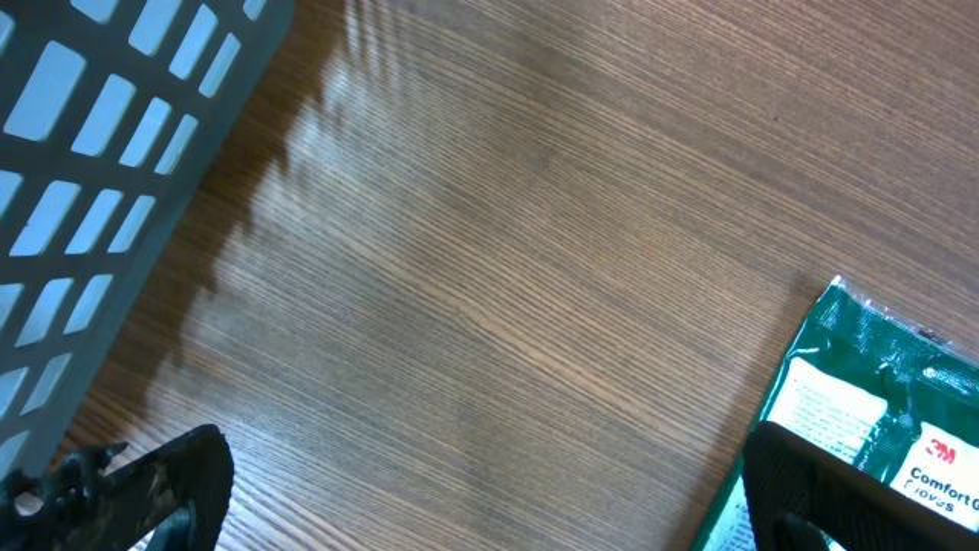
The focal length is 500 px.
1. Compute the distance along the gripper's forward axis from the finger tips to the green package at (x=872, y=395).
The green package at (x=872, y=395) is 13.0 centimetres ahead.
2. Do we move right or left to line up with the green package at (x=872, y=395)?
For the green package at (x=872, y=395), it's right.
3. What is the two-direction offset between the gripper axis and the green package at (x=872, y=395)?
Shift 19.7 centimetres to the right and 9.3 centimetres down.
